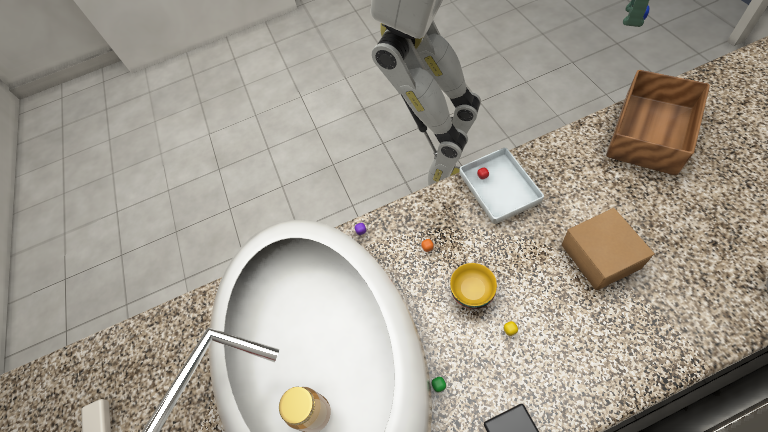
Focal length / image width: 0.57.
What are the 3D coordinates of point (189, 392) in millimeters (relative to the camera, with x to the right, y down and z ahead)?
(-433, 393, 988)

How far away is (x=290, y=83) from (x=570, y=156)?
2.088m

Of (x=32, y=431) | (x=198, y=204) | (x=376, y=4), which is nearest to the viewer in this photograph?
(x=32, y=431)

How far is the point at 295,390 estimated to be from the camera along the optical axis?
32.69 inches

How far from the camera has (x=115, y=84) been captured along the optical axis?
3063 mm

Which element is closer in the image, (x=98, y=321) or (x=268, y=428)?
(x=268, y=428)

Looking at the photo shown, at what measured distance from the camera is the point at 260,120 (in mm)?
2682

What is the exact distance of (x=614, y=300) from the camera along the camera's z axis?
96.0 cm

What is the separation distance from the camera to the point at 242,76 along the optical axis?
9.569 ft

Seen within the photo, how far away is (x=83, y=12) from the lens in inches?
106.17

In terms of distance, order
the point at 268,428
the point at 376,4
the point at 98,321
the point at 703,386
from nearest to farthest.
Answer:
the point at 268,428
the point at 376,4
the point at 703,386
the point at 98,321

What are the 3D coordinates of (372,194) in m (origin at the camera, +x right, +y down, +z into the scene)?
(-0.059, -0.111, 2.289)

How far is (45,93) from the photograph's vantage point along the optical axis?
3.123m

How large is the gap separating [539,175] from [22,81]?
358.2cm

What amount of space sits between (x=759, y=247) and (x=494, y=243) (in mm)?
566

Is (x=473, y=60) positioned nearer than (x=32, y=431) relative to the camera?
No

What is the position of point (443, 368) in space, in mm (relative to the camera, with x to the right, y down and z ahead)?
(126, 322, 938)

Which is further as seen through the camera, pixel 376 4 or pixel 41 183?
pixel 41 183

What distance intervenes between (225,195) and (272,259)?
1443mm

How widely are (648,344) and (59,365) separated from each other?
1.331 metres

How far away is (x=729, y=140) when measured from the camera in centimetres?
112.3

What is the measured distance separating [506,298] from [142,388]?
0.848 meters

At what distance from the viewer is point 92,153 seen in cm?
274.1
